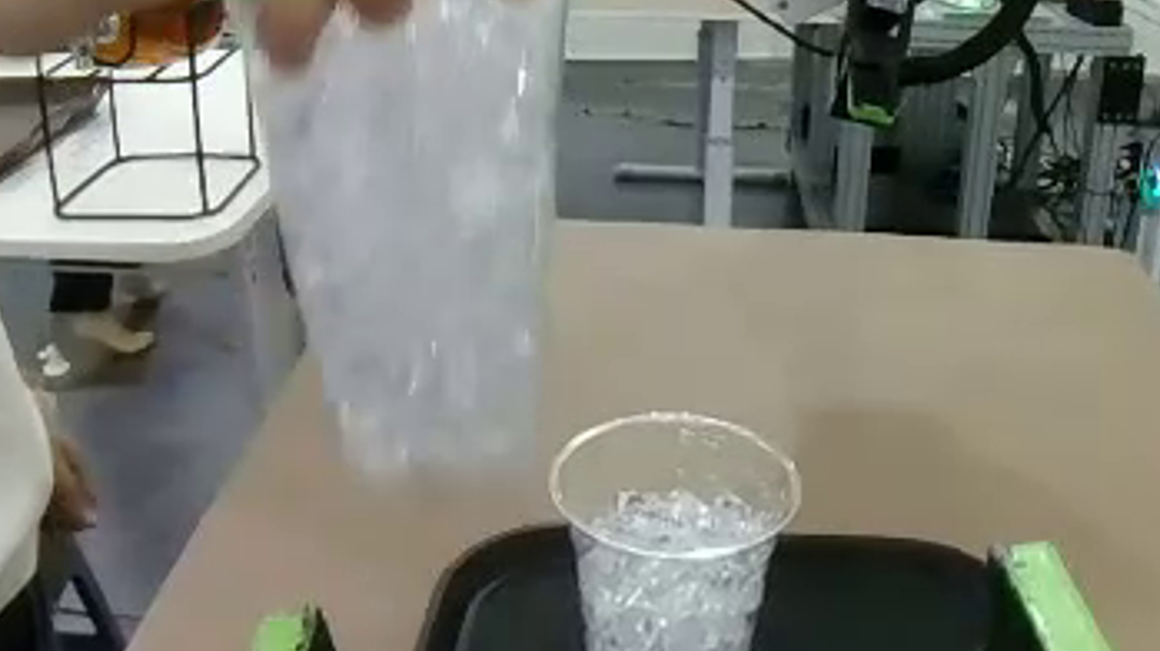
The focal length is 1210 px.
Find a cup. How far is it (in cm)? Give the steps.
Position in the image: (676, 503)
Edge pixels: (571, 540), (758, 602)
Size in pixels = √((758 − 571)² + (602 − 540)²) = 197 px
Physical size ≈ 7.1 cm
Distance = focal length × physical size ÷ size in pixels = 1210 × 7.1 ÷ 197 = 43.6 cm
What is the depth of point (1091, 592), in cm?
53.0
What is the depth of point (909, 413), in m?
0.682
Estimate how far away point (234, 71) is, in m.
1.223
